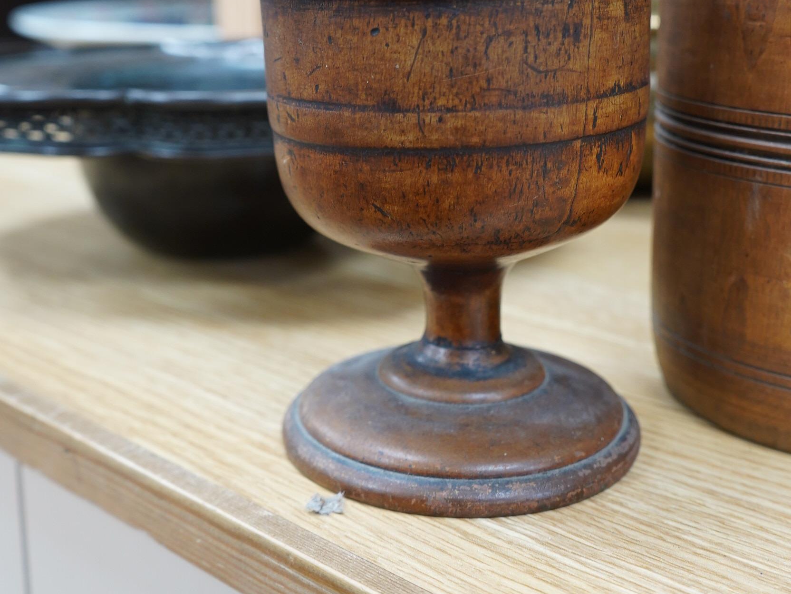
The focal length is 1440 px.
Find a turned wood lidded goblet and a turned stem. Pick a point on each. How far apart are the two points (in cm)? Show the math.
Turned wood lidded goblet: pixel (458, 151), depth ≈ 34.0 cm
Turned stem: pixel (463, 306), depth ≈ 39.3 cm
Offset across the image ≈ 4.1 cm
Depth offset = 39.3 - 34.0 = 5.3 cm
Total distance = sqrt(offset across the image^2 + depth offset^2) = sqrt(4.1^2 + 5.3^2) = 6.7 cm
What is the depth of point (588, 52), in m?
0.34
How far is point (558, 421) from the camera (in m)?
0.38
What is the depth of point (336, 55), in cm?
34.1
